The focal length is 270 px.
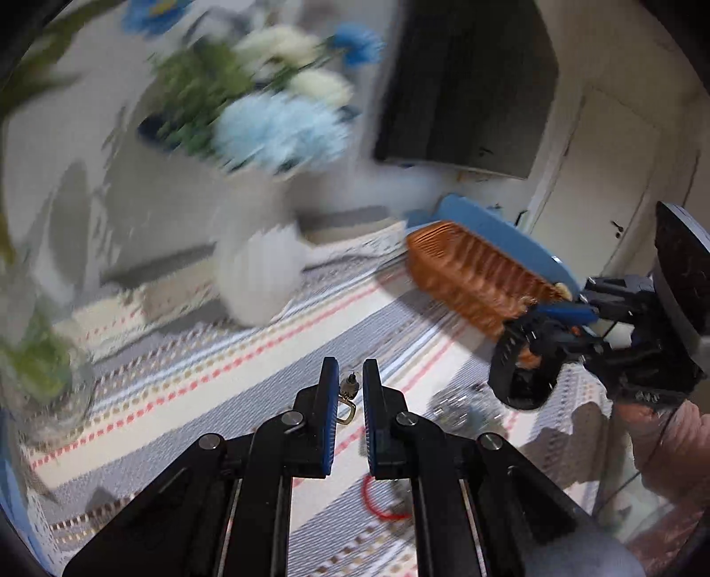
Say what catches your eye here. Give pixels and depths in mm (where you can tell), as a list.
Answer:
- watch (518,378): 166 mm
- wicker basket (465,274)
- striped cloth (201,382): 223 mm
- small gold earring (348,392): 253 mm

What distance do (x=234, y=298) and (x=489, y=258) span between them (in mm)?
414

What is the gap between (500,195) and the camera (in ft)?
3.594

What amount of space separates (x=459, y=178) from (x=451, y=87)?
43.9 centimetres

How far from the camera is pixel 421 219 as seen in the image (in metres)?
0.619

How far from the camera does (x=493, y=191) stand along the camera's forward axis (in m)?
0.980

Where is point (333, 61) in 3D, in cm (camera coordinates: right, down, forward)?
(-2.7, -30.1, 25.3)

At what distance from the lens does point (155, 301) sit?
25.7cm

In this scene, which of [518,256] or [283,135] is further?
[518,256]

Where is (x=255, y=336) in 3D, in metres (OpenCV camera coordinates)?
(-0.106, 0.043, 0.280)

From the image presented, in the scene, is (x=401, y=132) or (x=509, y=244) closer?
(x=401, y=132)

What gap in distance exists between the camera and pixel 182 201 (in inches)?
10.27

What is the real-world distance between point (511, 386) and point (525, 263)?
474 millimetres

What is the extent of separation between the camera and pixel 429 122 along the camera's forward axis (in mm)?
313

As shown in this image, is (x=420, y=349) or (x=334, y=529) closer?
(x=334, y=529)

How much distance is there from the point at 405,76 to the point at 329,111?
14.2 centimetres

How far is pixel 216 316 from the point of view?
28.5 cm

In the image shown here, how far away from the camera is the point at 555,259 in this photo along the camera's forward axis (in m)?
0.475
